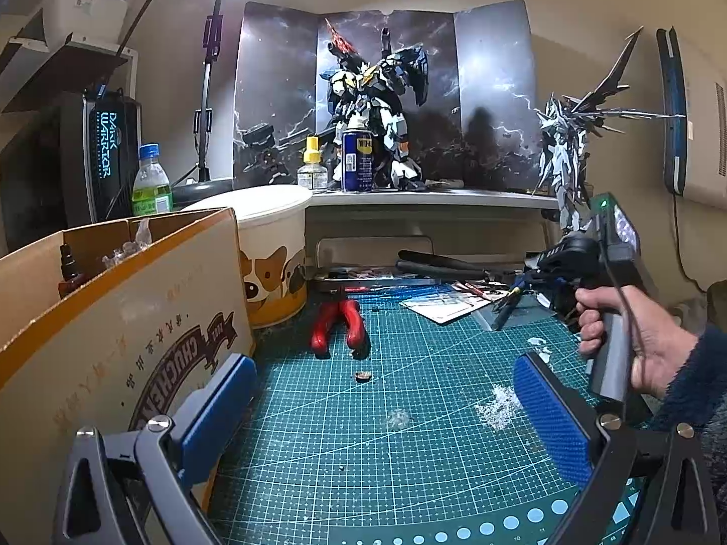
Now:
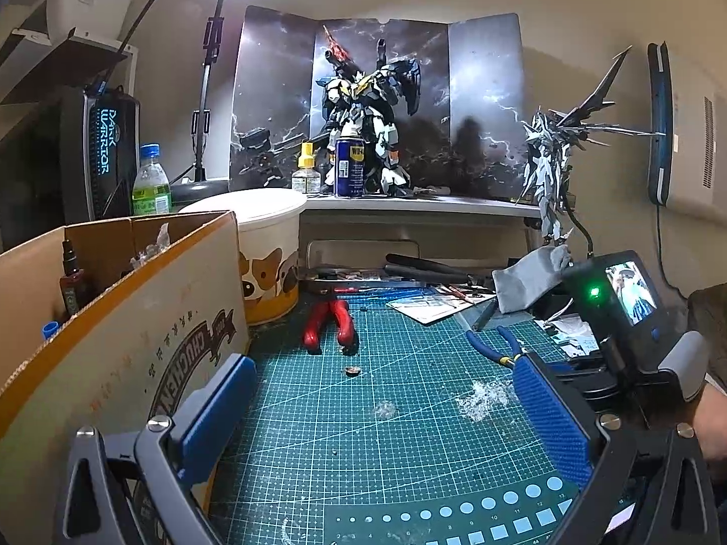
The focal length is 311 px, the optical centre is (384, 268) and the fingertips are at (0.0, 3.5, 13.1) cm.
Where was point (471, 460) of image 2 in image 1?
[492, 474]
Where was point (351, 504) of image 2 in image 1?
[359, 526]
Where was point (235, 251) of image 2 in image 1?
[234, 250]
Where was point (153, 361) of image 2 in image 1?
[132, 371]
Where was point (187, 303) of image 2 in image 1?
[176, 306]
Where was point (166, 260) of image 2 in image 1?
[148, 258]
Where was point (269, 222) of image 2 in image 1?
[271, 218]
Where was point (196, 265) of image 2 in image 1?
[185, 264]
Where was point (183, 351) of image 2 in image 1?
[170, 359]
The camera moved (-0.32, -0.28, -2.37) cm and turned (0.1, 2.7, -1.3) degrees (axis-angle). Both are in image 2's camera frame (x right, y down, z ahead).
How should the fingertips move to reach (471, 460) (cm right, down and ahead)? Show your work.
Same point in image 1: (492, 474)
Lens distortion: too large to triangulate
Depth by eye: about 18.8 cm
Right of the camera: about 6.3 cm
Down from the camera: about 13.9 cm
From the fingertips = (right, down, depth) - fingertips = (6.3, 13.9, 18.8) - (0.0, 3.5, 13.1) = (6.3, 10.4, 5.7) cm
Is that point where the fingertips would close? no
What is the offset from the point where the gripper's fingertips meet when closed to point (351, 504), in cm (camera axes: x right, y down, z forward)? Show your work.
Same point in image 1: (359, 526)
Lens distortion: too large to triangulate
Depth by eye: about 15.3 cm
Right of the camera: about -2.1 cm
Down from the camera: about 14.9 cm
From the fingertips = (right, down, depth) - fingertips = (-2.1, 14.9, 15.3) - (0.0, 3.5, 13.1) = (-2.1, 11.4, 2.2) cm
Is that point where the fingertips would close? no
